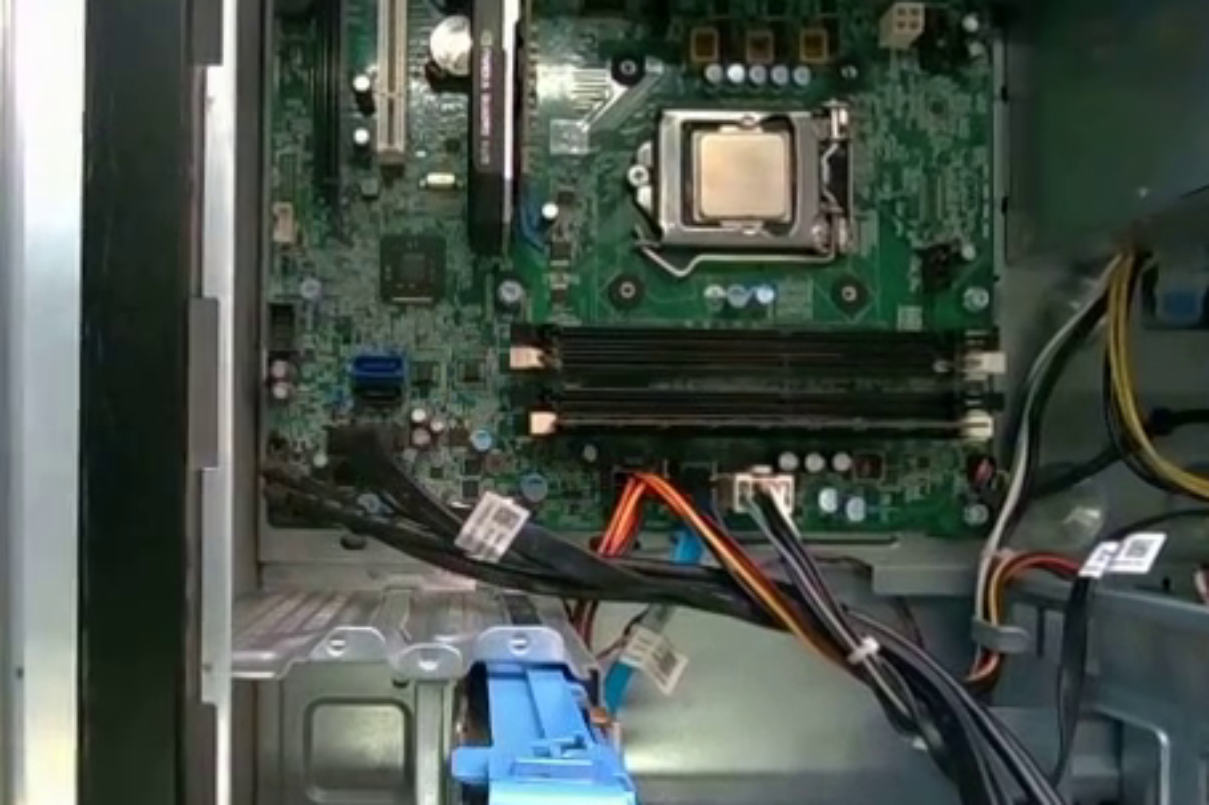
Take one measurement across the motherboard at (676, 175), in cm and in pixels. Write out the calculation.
Physical span ≈ 24.2 cm
Endpoints: (272, 175), (992, 175)
Span in the image = 992 - 272 = 720 px
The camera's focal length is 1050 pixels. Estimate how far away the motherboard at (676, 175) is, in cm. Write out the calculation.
Distance = focal length * physical span / span in the image = 1050 * 24.2 / 720 = 35.3 cm
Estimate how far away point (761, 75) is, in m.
0.344
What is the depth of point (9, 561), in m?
0.363
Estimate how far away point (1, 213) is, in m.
0.363
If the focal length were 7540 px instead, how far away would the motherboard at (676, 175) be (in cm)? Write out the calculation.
Distance = focal length * physical span / span in the image = 7540 * 24.2 / 720 = 253.4 cm
